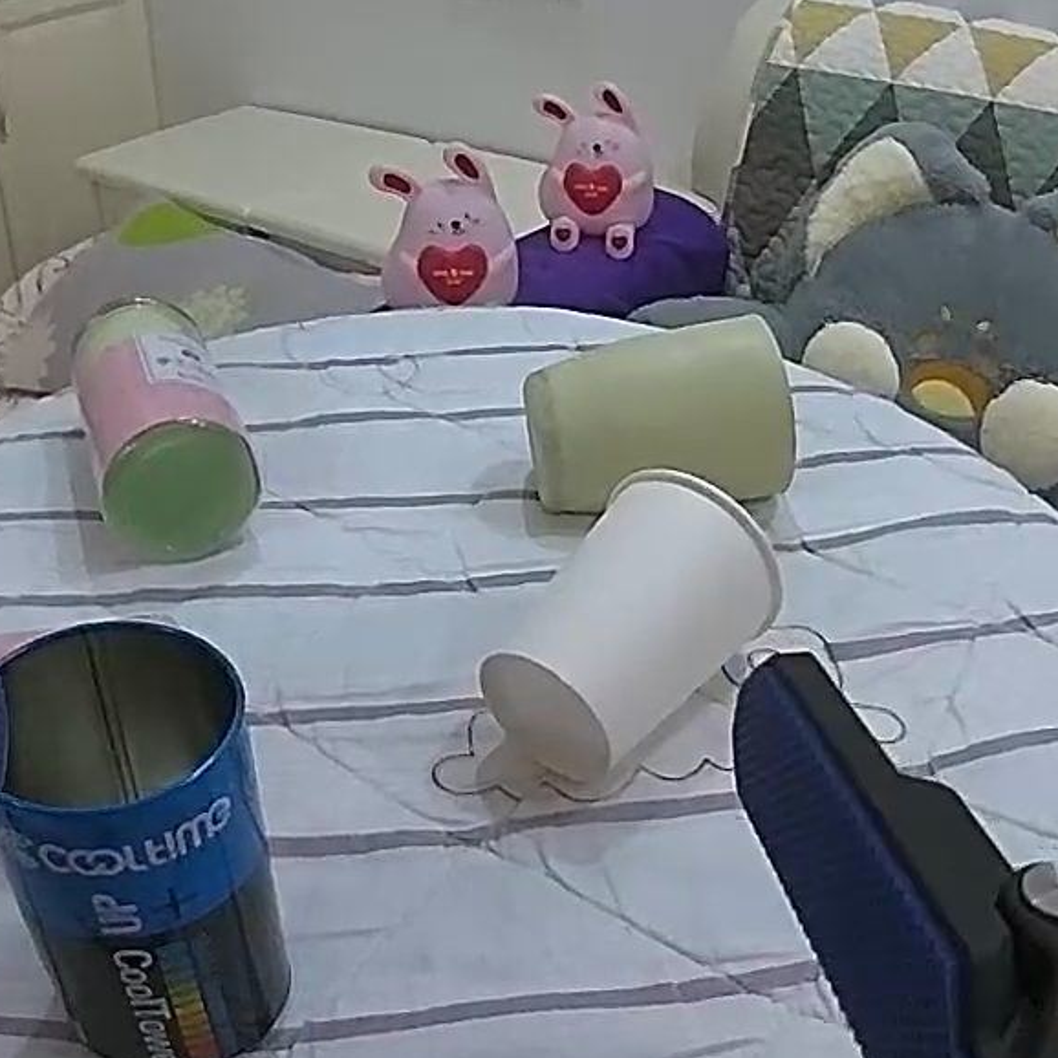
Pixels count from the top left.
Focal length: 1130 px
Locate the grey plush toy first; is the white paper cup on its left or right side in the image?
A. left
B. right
A. left
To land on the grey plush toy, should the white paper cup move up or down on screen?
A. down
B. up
B. up
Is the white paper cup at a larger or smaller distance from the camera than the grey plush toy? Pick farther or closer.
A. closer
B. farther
A. closer
